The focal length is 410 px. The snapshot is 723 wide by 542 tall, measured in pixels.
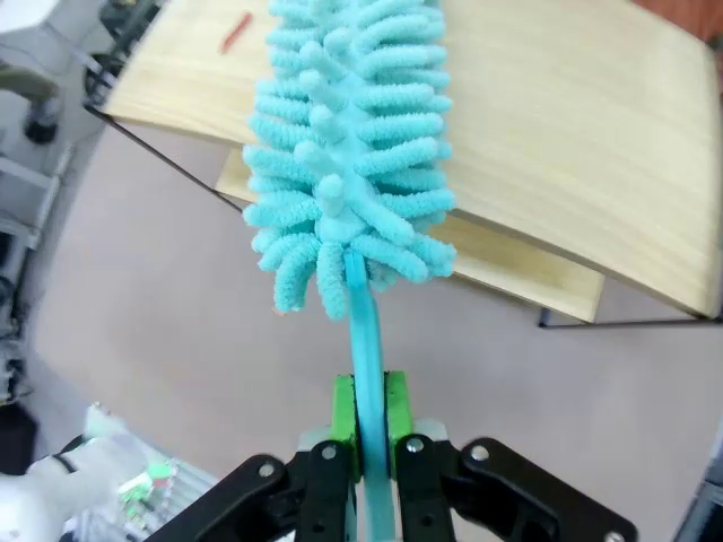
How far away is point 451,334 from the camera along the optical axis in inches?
19.57

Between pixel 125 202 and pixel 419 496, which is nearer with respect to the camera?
pixel 419 496

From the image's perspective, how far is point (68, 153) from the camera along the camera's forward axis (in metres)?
1.531

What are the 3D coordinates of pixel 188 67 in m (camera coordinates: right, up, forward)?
(-0.096, 0.126, 0.203)

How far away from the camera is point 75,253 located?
64.8 centimetres

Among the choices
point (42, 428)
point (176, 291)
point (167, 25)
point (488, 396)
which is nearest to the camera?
point (167, 25)

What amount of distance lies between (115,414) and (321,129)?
0.647m

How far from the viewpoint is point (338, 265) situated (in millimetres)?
127

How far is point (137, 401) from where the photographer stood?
1.874 feet

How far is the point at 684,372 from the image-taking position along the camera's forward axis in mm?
399

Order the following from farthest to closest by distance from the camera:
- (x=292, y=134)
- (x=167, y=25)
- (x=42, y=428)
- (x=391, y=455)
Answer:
(x=42, y=428) > (x=167, y=25) > (x=292, y=134) > (x=391, y=455)

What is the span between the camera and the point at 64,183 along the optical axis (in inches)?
59.52

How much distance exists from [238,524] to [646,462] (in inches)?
21.23

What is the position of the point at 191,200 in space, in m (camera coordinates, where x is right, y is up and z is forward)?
(-0.247, 0.127, 0.588)

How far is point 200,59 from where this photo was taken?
201 millimetres

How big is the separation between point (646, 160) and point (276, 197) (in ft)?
0.513

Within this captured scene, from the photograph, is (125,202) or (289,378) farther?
(125,202)

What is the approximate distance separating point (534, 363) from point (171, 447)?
527 millimetres

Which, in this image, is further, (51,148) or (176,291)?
(51,148)

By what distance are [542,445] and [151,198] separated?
2.233ft

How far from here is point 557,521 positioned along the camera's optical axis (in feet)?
0.233

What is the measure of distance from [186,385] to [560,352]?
1.673 feet

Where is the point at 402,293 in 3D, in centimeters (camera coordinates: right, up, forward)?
(6.3, -1.2, 52.2)
